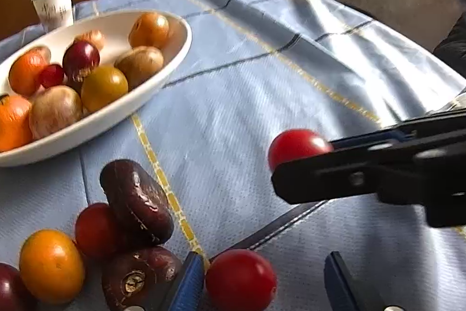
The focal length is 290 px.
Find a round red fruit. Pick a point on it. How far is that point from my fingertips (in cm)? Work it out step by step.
Where the fingertips would meet: pixel (262, 263), depth ≈ 13.1 cm
Round red fruit: pixel (240, 279), depth ≈ 11.3 cm
Ahead = object depth − fingertip depth = 11.3 − 13.1 = -1.8 cm
Right of the fingertips ≈ -0.9 cm
Down from the fingertips ≈ 0.2 cm
Distance = √(ahead² + right² + down²) = √((-1.8)² + (-0.9)² + 0.2²) = 2.0 cm
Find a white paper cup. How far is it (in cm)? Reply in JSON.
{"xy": [52, 2], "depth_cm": 28.1}
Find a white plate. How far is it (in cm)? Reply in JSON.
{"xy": [116, 25], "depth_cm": 27.9}
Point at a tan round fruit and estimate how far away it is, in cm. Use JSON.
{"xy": [139, 63], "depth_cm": 19.0}
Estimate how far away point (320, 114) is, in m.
0.223
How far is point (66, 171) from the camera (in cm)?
17.0
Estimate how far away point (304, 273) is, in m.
0.142
